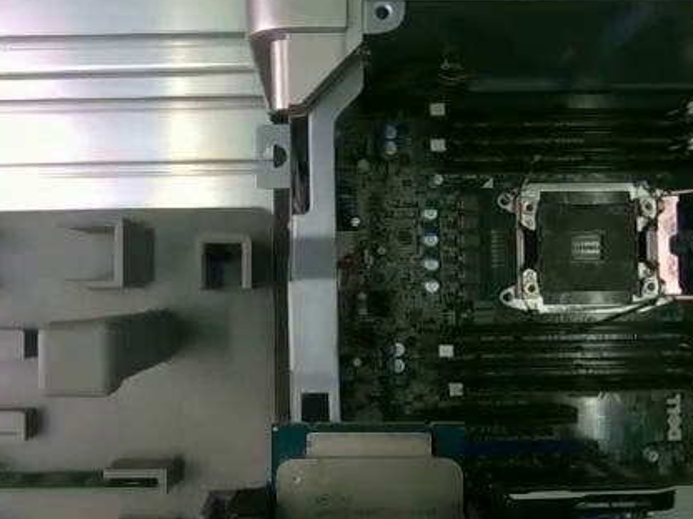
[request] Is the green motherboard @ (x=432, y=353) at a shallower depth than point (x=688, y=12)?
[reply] Nope
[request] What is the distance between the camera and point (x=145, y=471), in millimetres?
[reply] 363 mm
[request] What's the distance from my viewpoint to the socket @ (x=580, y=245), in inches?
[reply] 15 in
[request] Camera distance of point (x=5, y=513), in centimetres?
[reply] 38 cm
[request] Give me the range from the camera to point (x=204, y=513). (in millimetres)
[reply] 368 mm
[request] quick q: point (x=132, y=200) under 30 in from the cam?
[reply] Yep
